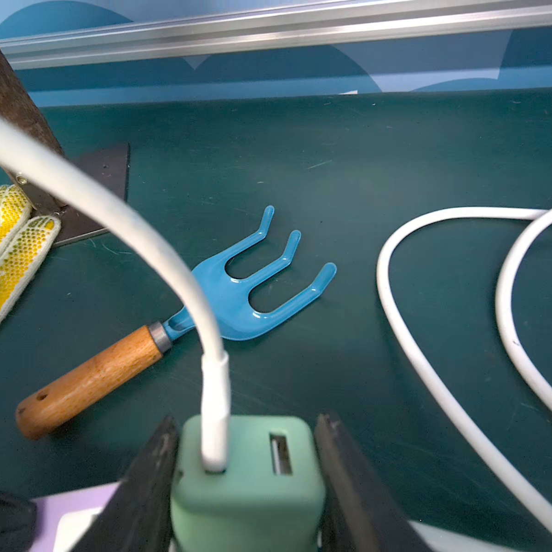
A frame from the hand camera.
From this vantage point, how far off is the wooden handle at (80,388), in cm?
The depth is 18.0cm.

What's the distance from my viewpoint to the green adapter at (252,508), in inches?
Looks like 2.7in.

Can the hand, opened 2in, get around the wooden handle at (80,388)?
Yes

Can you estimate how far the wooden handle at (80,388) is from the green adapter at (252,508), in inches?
They're about 5.8in apart.

